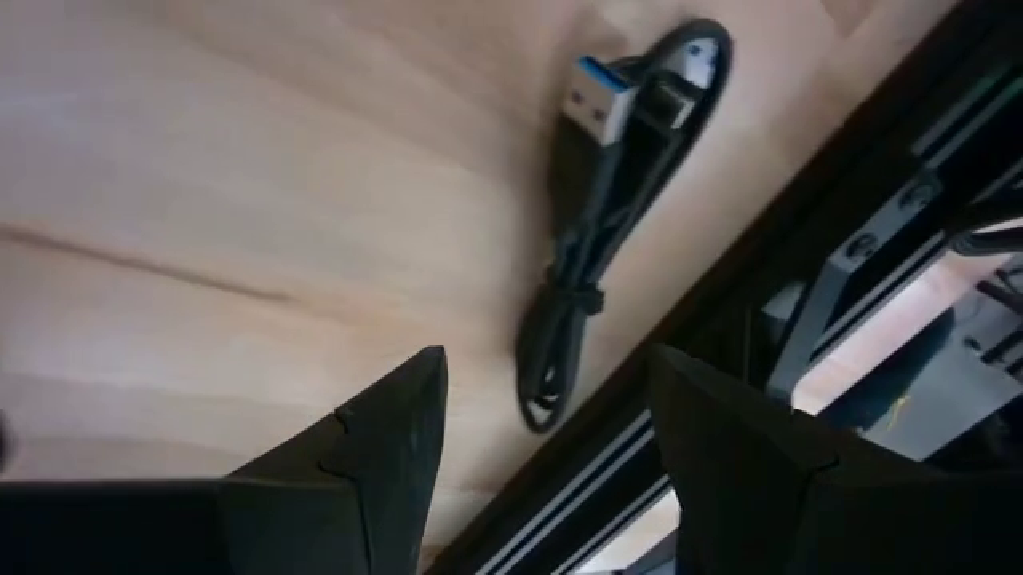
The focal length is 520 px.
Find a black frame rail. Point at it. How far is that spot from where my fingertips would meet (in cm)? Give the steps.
Where the fingertips would meet: at (560, 374), depth ≈ 10.9 cm
Black frame rail: at (921, 157), depth ≈ 14.7 cm
Ahead = object depth - fingertip depth = 14.7 - 10.9 = 3.8 cm
Right of the fingertips ≈ 10.7 cm
Down from the fingertips ≈ -5.5 cm
Total distance = sqrt(ahead^2 + right^2 + down^2) = sqrt(3.8^2 + 10.7^2 + (-5.5)^2) = 12.6 cm
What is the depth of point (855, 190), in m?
0.151
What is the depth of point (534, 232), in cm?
14.4
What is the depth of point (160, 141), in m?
0.099
